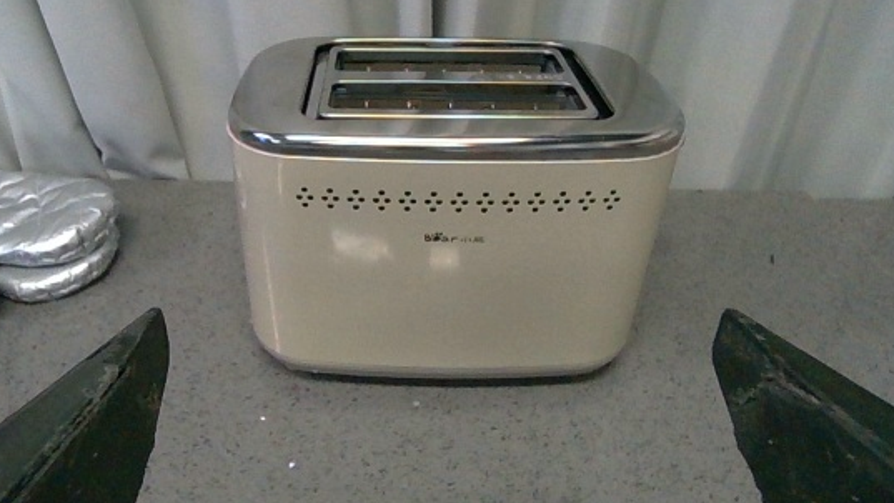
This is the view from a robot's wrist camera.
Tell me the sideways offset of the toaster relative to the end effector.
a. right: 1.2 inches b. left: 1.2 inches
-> a
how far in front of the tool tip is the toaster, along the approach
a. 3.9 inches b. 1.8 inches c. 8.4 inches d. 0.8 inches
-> c
